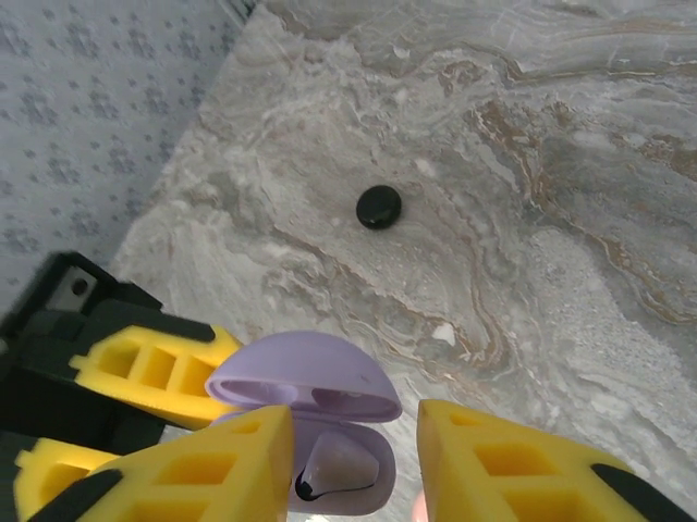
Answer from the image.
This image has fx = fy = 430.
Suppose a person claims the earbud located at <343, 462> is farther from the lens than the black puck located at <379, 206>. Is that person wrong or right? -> wrong
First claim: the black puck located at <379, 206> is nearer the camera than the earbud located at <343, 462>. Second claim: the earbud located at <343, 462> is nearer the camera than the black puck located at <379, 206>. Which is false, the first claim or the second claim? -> the first claim
